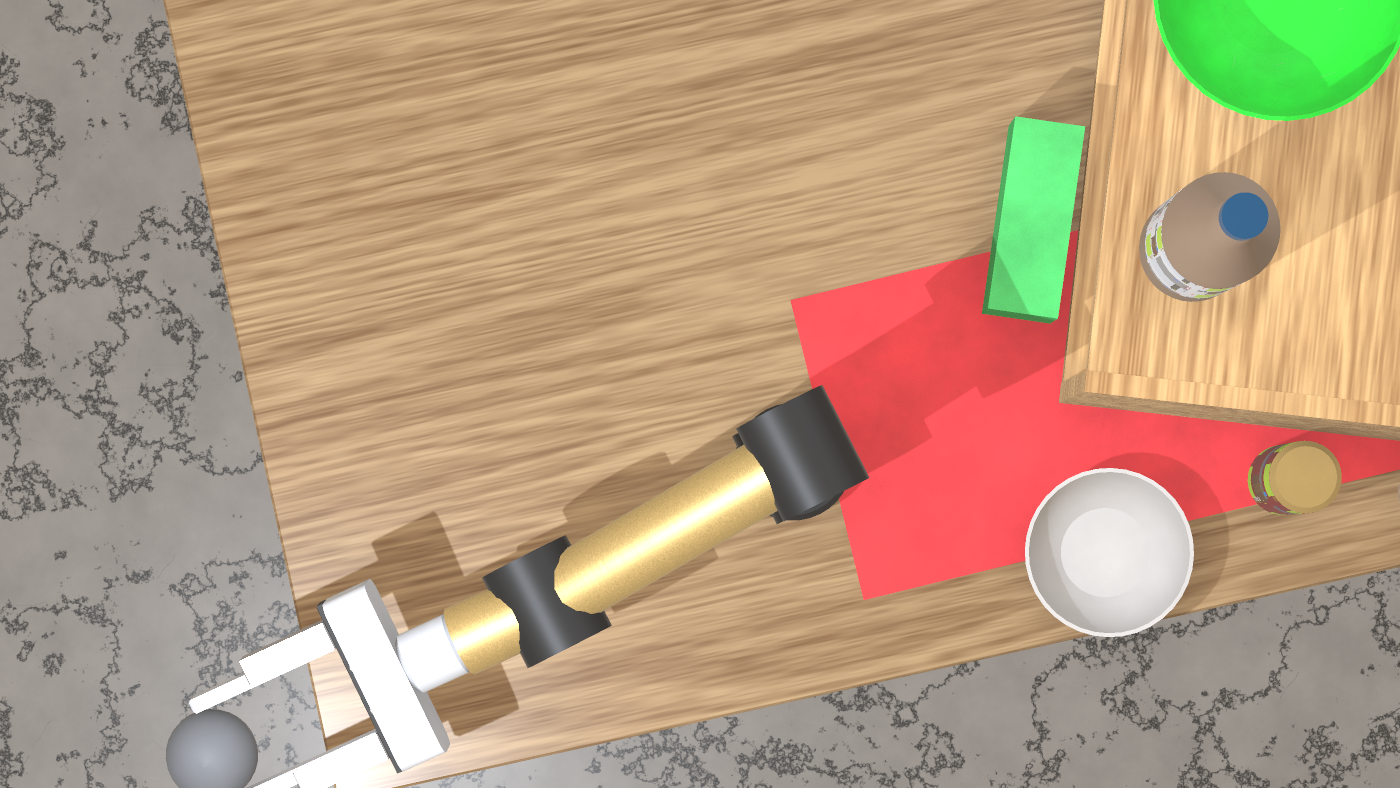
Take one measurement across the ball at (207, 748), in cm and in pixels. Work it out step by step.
Actual span ~ 6.5 cm
Opposite edges: (166, 748), (257, 748)
Span in the image = 257 - 166 = 91 px
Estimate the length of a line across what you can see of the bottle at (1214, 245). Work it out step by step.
Actual span ~ 7.3 cm
Opposite edges: (1179, 192), (1240, 283)
Span in the image = sqrt((1240 - 1179)**2 + (283 - 192)**2) = 110 px
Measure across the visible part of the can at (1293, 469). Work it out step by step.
Actual span ~ 5.2 cm
Opposite edges: (1292, 442), (1297, 513)
Span in the image = sqrt((1297 - 1292)**2 + (513 - 442)**2) = 71 px
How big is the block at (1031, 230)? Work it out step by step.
Actual span ~ 14.9 cm
Opposite edges: (1019, 318), (1047, 121)
Span in the image = sqrt((1047 - 1019)**2 + (318 - 121)**2) = 199 px
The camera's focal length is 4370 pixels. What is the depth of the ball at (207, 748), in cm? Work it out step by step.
Depth = focal length * actual span / span in the image = 4370 * 6.5 / 91 = 312.1 cm
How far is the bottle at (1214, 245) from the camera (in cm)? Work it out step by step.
Depth = focal length * actual span / span in the image = 4370 * 7.3 / 110 = 290.0 cm
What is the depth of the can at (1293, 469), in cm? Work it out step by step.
Depth = focal length * actual span / span in the image = 4370 * 5.2 / 71 = 320.1 cm
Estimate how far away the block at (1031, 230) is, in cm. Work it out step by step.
Depth = focal length * actual span / span in the image = 4370 * 14.9 / 199 = 327.2 cm
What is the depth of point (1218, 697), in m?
4.228
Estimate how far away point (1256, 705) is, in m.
4.228
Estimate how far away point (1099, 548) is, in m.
3.315
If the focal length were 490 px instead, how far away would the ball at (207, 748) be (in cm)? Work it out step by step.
Depth = focal length * actual span / span in the image = 490 * 6.5 / 91 = 35.0 cm
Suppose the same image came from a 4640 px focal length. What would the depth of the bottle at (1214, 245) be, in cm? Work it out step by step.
Depth = focal length * actual span / span in the image = 4640 * 7.3 / 110 = 307.9 cm
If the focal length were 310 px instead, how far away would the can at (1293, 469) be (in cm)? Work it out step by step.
Depth = focal length * actual span / span in the image = 310 * 5.2 / 71 = 22.7 cm
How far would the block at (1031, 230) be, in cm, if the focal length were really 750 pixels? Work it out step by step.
Depth = focal length * actual span / span in the image = 750 * 14.9 / 199 = 56.2 cm
